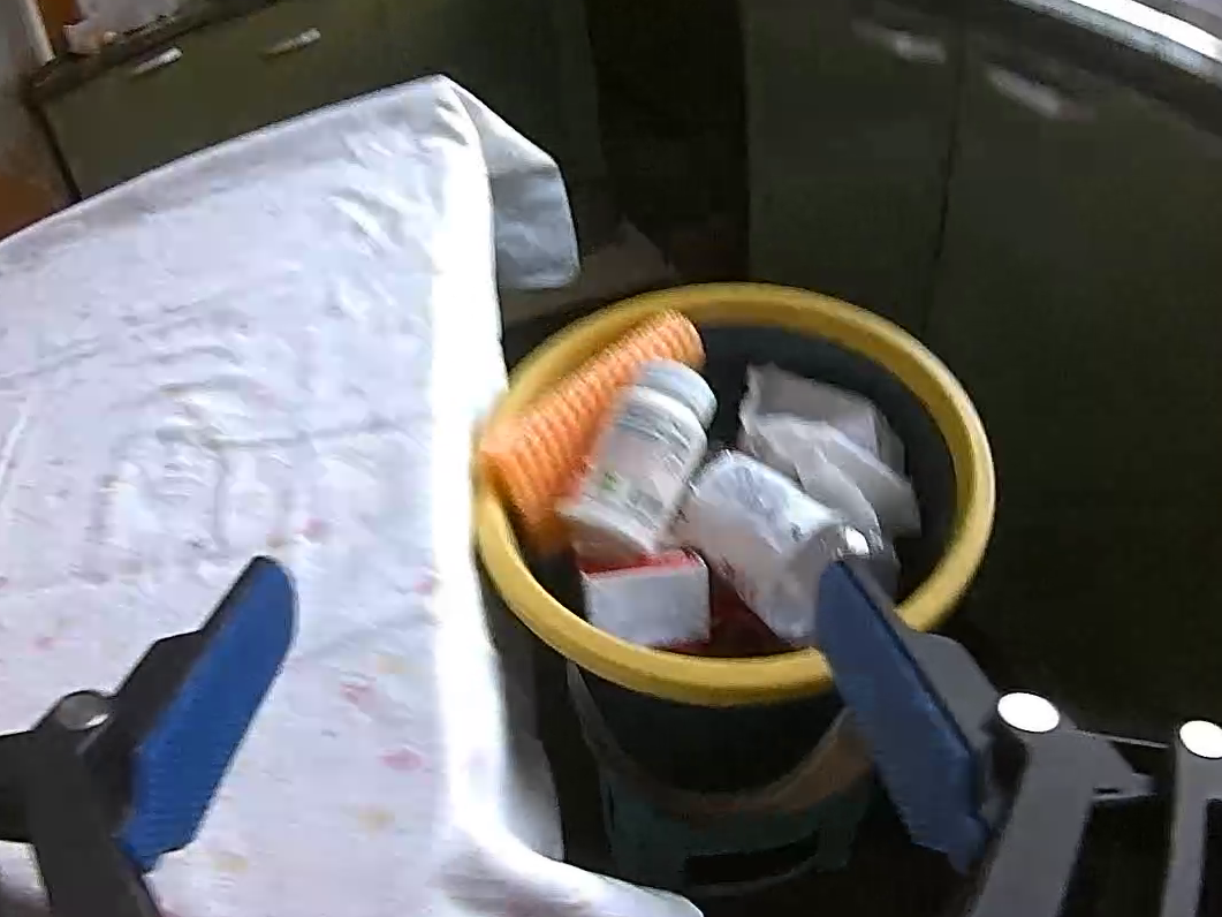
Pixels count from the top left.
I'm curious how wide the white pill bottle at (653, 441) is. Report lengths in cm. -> 4.3
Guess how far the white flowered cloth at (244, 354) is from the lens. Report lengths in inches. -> 13.1
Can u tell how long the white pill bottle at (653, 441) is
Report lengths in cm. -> 9.1
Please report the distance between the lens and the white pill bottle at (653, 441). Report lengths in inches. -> 11.8
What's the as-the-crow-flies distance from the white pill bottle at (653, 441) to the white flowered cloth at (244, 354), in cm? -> 20.3
